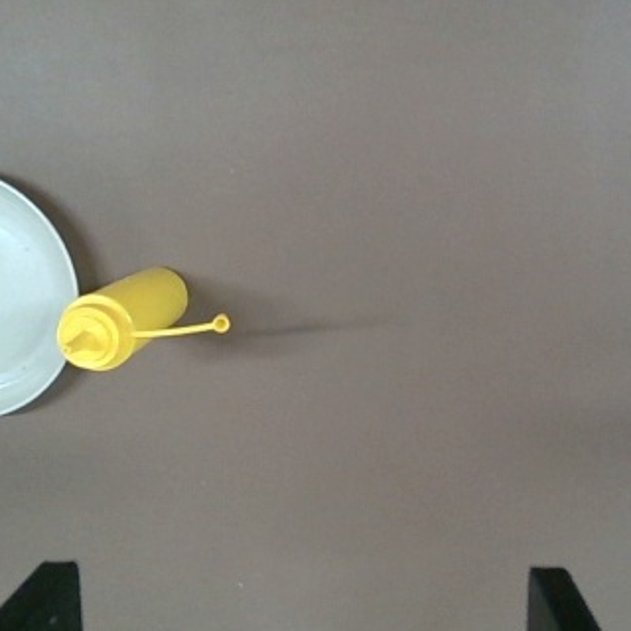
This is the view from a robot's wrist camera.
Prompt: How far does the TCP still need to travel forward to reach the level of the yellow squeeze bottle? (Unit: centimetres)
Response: 29.5 cm

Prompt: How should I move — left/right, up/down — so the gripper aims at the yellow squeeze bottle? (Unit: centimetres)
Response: left by 13.4 cm; up by 1.7 cm

